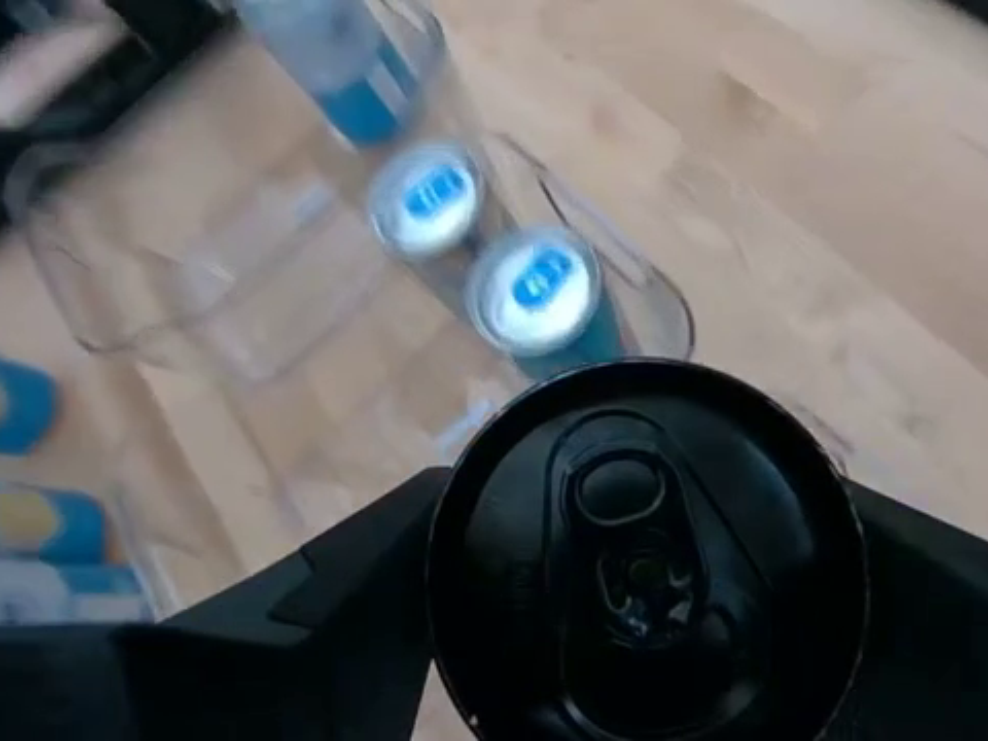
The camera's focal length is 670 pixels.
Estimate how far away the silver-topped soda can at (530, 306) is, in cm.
24.6
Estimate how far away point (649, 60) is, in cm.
43.3
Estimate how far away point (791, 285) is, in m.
0.362
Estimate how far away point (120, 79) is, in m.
0.541
